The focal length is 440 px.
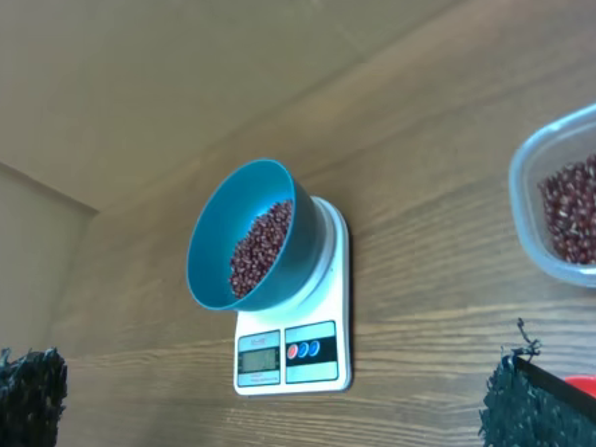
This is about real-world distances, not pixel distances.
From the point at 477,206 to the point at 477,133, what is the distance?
80 mm

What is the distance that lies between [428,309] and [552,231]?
0.124m

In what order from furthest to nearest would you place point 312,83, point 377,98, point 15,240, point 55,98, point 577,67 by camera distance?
point 15,240 → point 55,98 → point 312,83 → point 377,98 → point 577,67

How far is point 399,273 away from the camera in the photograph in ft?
1.387

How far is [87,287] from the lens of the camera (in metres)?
0.949

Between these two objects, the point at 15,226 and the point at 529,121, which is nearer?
the point at 529,121

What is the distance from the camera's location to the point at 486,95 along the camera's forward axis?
0.439m

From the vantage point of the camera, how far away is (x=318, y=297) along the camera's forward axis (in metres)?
0.446

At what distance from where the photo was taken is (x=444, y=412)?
343 mm

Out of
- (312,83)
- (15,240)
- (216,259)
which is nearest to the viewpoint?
(216,259)

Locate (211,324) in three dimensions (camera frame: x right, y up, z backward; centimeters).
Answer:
(-11.8, -13.6, -58.9)

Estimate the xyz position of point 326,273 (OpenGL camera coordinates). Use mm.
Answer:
(29, -51, -452)

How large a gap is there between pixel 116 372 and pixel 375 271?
50.4 centimetres

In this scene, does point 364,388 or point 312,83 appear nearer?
point 364,388

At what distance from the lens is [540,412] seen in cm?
8.1

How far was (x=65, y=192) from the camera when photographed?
1035 millimetres

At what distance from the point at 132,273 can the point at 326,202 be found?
490 mm

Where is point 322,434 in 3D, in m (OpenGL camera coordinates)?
(0.023, -0.195, -0.406)

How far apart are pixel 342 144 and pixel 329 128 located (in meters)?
0.044

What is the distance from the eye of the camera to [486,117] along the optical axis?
1.407 feet

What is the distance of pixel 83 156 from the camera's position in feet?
2.926

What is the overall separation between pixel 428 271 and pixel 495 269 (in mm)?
59

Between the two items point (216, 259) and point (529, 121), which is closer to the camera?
point (529, 121)
